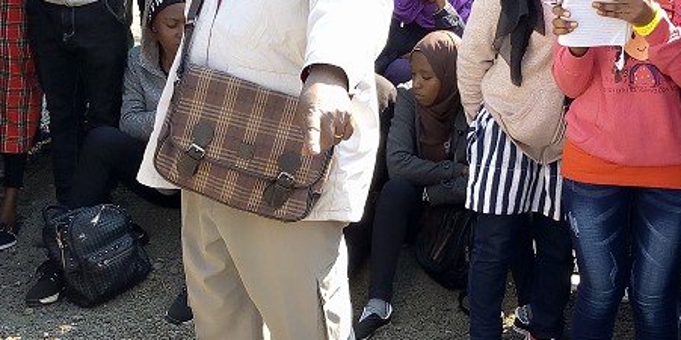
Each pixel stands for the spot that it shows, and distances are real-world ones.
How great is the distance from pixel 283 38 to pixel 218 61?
0.21 metres

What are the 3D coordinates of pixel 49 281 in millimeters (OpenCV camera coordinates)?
(-1306, 499, 5045)

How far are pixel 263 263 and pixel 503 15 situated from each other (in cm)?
135

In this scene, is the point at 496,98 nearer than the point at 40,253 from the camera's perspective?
Yes

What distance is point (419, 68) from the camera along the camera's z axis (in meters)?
4.70

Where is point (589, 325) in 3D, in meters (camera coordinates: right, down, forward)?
(0.83, 0.52, 3.73)

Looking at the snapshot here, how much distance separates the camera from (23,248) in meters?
5.58

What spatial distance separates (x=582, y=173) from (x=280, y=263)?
1086 mm

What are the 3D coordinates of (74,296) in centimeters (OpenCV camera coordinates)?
(-119, 56, 504)

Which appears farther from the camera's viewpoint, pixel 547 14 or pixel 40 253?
pixel 40 253

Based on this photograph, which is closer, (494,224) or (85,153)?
(494,224)

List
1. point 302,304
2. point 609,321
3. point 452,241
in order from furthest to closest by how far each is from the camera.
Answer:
point 452,241 > point 609,321 > point 302,304

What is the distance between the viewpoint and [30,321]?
4.90 meters

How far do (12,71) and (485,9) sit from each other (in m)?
2.76

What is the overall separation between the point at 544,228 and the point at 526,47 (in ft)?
2.42

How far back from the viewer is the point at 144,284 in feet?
17.0

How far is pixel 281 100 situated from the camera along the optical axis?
2.92 metres

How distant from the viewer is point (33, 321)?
4905mm

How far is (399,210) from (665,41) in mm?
1747

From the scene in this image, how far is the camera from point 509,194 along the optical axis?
4.07m

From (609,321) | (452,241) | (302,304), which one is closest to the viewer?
(302,304)

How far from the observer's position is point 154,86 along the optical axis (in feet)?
17.4

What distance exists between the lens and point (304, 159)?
113 inches
